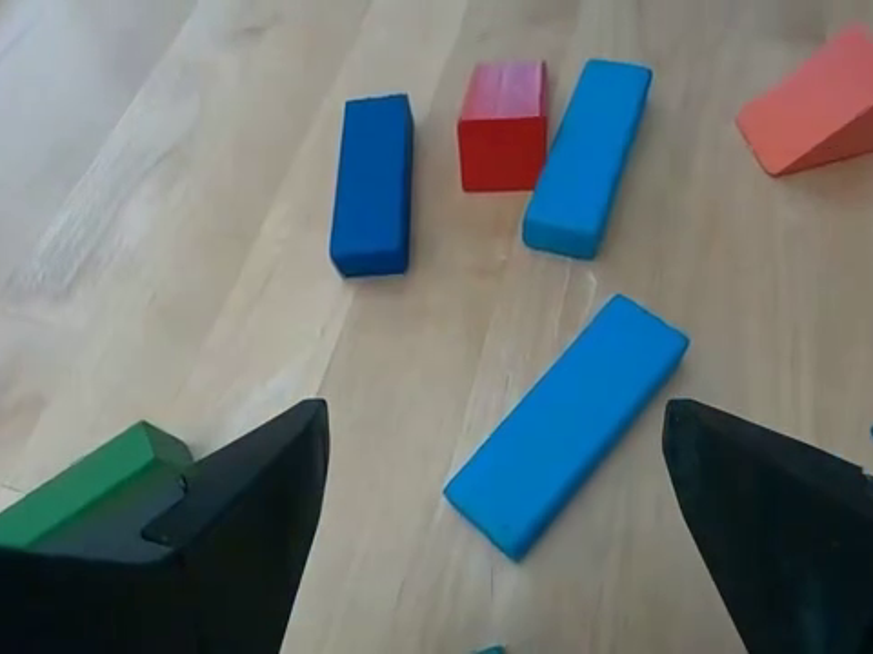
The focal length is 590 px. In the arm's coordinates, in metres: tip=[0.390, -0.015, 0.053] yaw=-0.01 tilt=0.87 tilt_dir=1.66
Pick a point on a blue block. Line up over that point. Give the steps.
Blue block: pixel (535, 460)
Going straight down, the gripper lands at: (498, 497)
Offset right in the picture ≈ 0.010 m
Offset up in the picture ≈ 0.009 m
Picture right, in the arm's axes = (cos(yaw), sin(yaw)) = (cos(-0.01), sin(-0.01)) = (1.000, -0.010)
Picture up, in the arm's axes = (-sin(yaw), cos(yaw)) = (0.010, 1.000)
Move = offset right · picture right + offset up · picture up = 0.010 · (1.000, -0.010) + 0.009 · (0.010, 1.000) = (0.010, 0.009) m
New position = tip + move = (0.390, -0.015) + (0.010, 0.009) = (0.400, -0.006) m
Length of the move = √(0.010² + 0.009²) = 0.013 m
Lined up already (within 0.02 m)? 0.013 < 0.02, so yes
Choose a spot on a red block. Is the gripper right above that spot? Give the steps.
Red block: pixel (502, 108)
Going straight down, the gripper lands at: (498, 497)
Offset right in the picture ≈ 0.008 m
Offset up in the picture ≈ 0.125 m
Picture right, in the arm's axes = (cos(yaw), sin(yaw)) = (cos(-0.01), sin(-0.01)) = (1.000, -0.010)
Picture up, in the arm's axes = (-sin(yaw), cos(yaw)) = (0.010, 1.000)
Move = offset right · picture right + offset up · picture up = 0.008 · (1.000, -0.010) + 0.125 · (0.010, 1.000) = (0.009, 0.125) m
New position = tip + move = (0.390, -0.015) + (0.009, 0.125) = (0.399, 0.110) m
Length of the move = √(0.009² + 0.125²) = 0.125 m
Lined up (within 0.02 m)? 0.125 ≥ 0.02, so no
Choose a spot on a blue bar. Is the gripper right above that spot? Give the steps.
Blue bar: pixel (373, 178)
Going straight down, the gripper lands at: (498, 497)
Offset right in the picture ≈ -0.038 m
Offset up in the picture ≈ 0.111 m
Picture right, in the arm's axes = (cos(yaw), sin(yaw)) = (cos(-0.01), sin(-0.01)) = (1.000, -0.010)
Picture up, in the arm's axes = (-sin(yaw), cos(yaw)) = (0.010, 1.000)
Move = offset right · picture right + offset up · picture up = -0.038 · (1.000, -0.010) + 0.111 · (0.010, 1.000) = (-0.037, 0.111) m
New position = tip + move = (0.390, -0.015) + (-0.037, 0.111) = (0.353, 0.096) m
Length of the move = √((-0.037)² + 0.111²) = 0.117 m
Lined up (within 0.02 m)? 0.117 ≥ 0.02, so no
